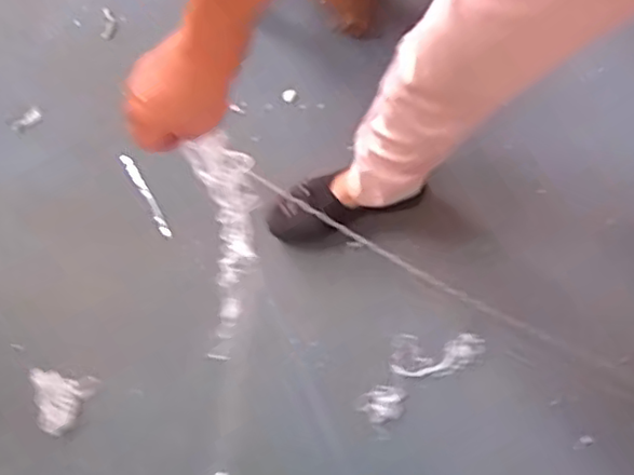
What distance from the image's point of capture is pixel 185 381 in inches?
37.58

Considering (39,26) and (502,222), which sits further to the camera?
(39,26)

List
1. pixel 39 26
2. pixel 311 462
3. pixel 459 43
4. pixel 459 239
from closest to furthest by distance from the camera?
1. pixel 459 43
2. pixel 311 462
3. pixel 459 239
4. pixel 39 26

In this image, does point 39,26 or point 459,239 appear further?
point 39,26

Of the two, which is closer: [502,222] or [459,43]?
[459,43]

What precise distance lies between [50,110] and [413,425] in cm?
75.4

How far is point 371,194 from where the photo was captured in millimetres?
940

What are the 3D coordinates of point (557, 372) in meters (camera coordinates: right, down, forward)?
(0.332, 0.187, 0.947)

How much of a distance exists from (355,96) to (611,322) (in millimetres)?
528

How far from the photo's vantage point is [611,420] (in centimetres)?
92.7

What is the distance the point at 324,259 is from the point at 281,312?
97 mm

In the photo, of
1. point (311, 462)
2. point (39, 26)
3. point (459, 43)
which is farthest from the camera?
point (39, 26)

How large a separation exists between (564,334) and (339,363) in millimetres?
319

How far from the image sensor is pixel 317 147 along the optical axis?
1133mm

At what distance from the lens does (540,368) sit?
0.950m

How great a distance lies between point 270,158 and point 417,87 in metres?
0.437

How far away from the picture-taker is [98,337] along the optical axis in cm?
99.8

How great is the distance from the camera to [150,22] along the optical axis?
1.190 m

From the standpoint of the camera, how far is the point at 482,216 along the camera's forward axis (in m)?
1.022

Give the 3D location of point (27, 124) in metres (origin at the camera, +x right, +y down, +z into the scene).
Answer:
(-0.460, -0.180, 1.120)

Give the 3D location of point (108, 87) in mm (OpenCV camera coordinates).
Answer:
(-344, -248, 1159)

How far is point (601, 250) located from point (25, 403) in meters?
0.845

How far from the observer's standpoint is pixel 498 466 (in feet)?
2.975
